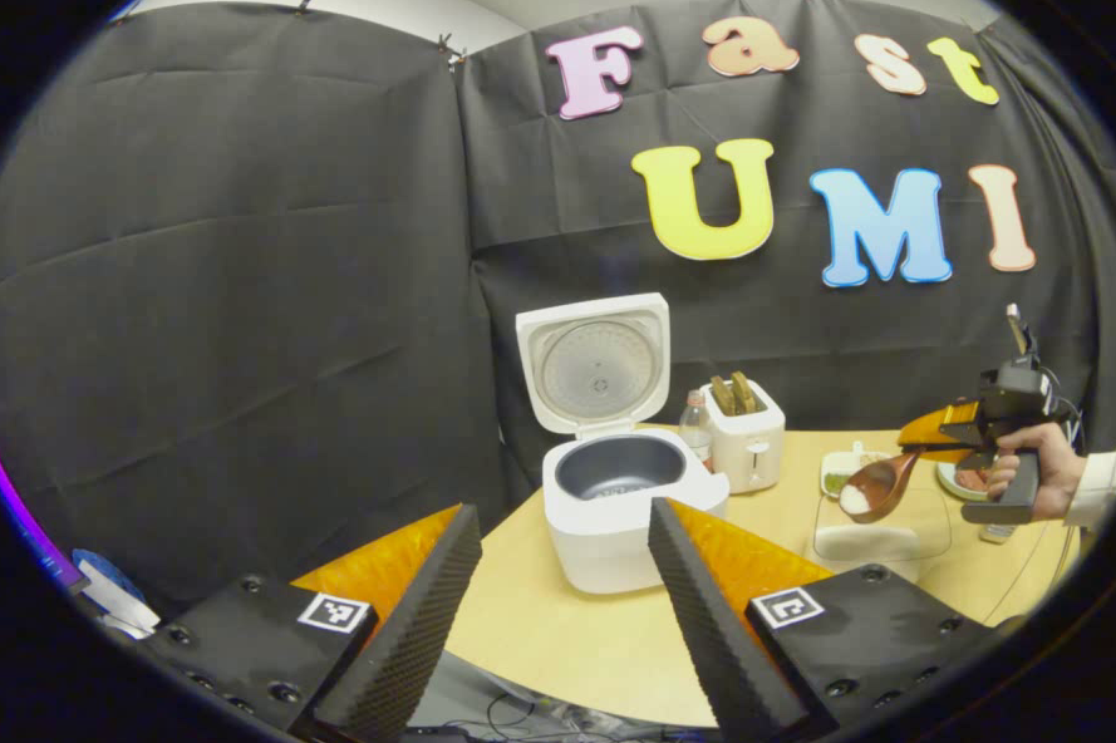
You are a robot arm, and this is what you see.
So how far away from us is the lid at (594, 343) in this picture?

approximately 66.2 cm

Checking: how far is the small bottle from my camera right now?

approximately 68.9 cm

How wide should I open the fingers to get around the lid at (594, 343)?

approximately 24.6 cm

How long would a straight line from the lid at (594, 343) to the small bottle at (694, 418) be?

approximately 24.8 cm

